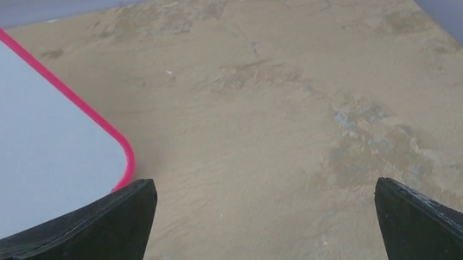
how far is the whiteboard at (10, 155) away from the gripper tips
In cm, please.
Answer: 18.5
